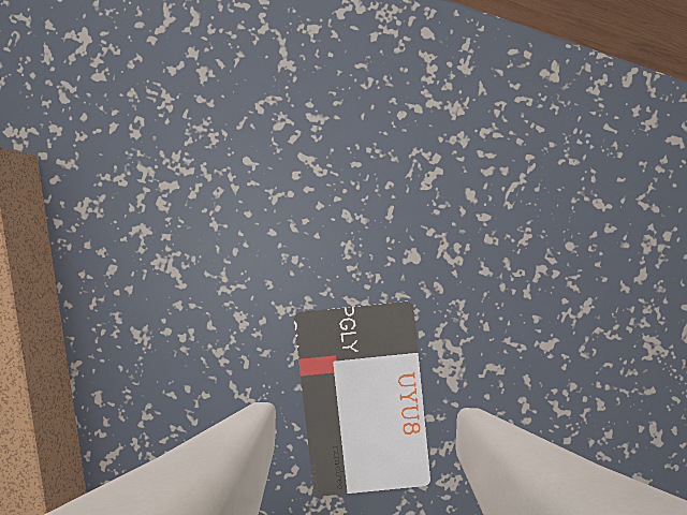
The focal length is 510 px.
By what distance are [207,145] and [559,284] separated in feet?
0.55

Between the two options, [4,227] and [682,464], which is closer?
[4,227]

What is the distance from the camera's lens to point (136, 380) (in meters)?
0.23

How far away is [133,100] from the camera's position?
22.3 centimetres

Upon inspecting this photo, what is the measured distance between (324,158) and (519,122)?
87 mm

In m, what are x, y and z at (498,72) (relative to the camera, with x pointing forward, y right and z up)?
(0.221, 0.068, 0.081)

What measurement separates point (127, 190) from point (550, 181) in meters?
0.19

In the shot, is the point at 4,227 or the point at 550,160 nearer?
the point at 4,227

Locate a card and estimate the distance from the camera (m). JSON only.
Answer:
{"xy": [363, 398], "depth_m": 0.230}

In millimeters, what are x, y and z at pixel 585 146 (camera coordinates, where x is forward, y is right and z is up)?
(223, 107, 49)

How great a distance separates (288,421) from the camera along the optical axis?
0.23 metres

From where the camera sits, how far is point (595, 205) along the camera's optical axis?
22.4cm

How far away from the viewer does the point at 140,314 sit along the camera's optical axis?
229mm

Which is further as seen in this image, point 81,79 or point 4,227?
point 81,79

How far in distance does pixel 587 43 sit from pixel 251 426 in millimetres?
1044

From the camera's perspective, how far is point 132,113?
22.4 cm

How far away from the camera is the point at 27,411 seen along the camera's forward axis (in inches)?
7.92

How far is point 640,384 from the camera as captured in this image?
229mm
